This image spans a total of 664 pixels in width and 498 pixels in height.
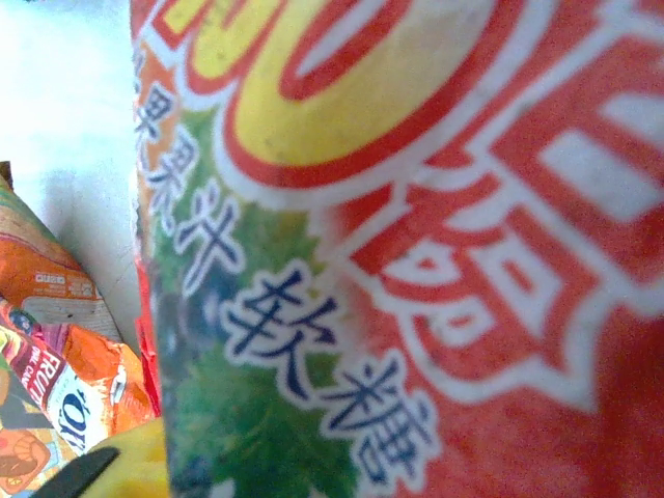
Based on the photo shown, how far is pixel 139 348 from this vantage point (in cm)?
21.9

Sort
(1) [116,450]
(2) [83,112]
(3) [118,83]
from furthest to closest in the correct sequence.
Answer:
(2) [83,112]
(3) [118,83]
(1) [116,450]

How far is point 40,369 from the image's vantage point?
213 millimetres

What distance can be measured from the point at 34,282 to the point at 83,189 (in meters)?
0.054

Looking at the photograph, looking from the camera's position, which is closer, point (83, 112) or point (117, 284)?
point (83, 112)

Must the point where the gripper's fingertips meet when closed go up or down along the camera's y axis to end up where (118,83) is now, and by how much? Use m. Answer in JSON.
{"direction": "up", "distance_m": 0.108}

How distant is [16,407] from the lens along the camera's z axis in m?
0.286

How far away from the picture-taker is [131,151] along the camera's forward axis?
18.4cm

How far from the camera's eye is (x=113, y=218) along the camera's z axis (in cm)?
20.7

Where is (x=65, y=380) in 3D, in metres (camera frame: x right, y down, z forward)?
(-0.132, 0.066, 0.204)

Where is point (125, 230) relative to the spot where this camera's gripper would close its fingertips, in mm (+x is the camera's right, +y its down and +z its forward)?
(-103, -45, 111)

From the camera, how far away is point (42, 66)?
0.213m

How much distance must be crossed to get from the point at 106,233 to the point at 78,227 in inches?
1.21

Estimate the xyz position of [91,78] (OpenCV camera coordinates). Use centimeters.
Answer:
(-11.0, -8.0, 18.8)

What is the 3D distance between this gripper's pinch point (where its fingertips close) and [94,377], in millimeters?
137

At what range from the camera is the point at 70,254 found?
9.30 inches

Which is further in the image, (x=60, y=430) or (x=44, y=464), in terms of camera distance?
(x=44, y=464)

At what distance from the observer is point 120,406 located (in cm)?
19.6

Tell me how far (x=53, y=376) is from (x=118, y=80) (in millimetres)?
151

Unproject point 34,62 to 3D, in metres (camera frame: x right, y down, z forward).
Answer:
(-0.156, -0.100, 0.216)

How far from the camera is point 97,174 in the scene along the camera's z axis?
20.7 cm

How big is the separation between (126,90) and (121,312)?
11.9 centimetres

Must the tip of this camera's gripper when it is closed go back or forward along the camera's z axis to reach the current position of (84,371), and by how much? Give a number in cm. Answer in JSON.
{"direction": "forward", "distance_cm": 8.5}

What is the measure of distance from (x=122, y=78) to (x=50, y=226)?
0.132 meters

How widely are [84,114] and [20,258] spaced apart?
7.6 centimetres

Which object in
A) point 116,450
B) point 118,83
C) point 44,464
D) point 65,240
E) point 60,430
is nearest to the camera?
point 116,450

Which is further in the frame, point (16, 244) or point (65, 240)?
point (65, 240)
